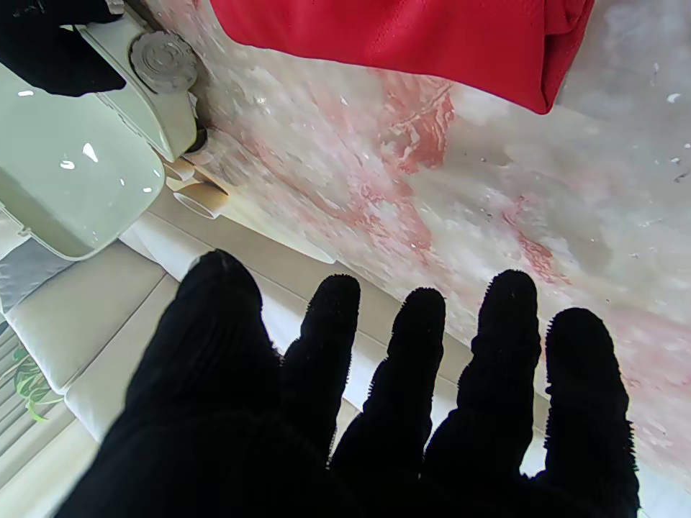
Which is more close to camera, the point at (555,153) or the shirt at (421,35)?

shirt at (421,35)

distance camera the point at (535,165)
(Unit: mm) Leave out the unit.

197

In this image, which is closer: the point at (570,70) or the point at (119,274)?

point at (570,70)

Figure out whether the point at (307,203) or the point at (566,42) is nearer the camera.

point at (566,42)

